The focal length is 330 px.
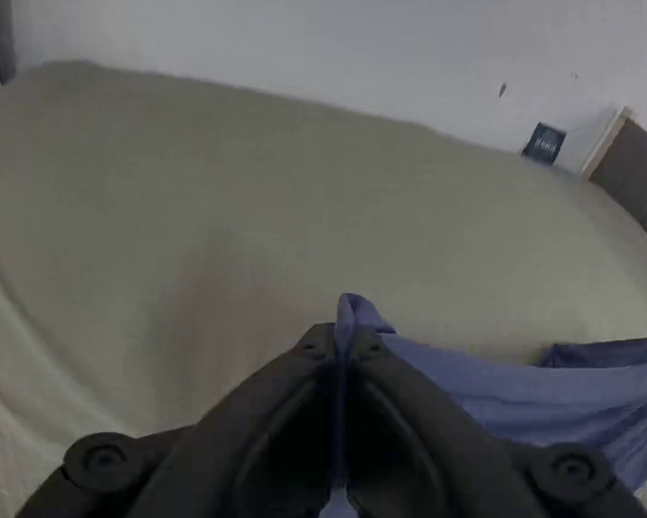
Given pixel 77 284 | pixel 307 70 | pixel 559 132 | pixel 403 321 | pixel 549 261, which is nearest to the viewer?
pixel 77 284

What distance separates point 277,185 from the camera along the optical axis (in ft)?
1.851

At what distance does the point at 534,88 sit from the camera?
0.855 metres

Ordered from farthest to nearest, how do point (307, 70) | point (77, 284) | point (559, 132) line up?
point (559, 132), point (307, 70), point (77, 284)

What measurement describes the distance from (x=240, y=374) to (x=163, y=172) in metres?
0.356

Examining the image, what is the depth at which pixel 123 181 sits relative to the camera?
0.466 m

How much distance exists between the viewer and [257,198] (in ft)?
1.737

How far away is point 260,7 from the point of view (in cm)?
66.5

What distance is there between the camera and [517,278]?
22.15 inches

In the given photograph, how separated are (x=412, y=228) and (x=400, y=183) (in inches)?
5.31

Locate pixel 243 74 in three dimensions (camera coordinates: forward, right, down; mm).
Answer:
(803, -231, -497)

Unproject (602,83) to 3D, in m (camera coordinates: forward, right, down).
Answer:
(0.819, 1.043, -0.594)

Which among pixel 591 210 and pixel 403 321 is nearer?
pixel 403 321

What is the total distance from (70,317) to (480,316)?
21.95 inches

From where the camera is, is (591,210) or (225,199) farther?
(591,210)

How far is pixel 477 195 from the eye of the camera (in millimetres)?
727

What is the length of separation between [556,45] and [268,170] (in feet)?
3.253

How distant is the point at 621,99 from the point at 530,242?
0.955 meters

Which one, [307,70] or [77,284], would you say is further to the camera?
[307,70]

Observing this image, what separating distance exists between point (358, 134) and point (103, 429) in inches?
30.07

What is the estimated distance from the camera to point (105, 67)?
0.698 m

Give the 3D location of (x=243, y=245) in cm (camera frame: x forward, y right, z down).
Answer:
(46.3, -11.2, -1.7)

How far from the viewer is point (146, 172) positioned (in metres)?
0.494
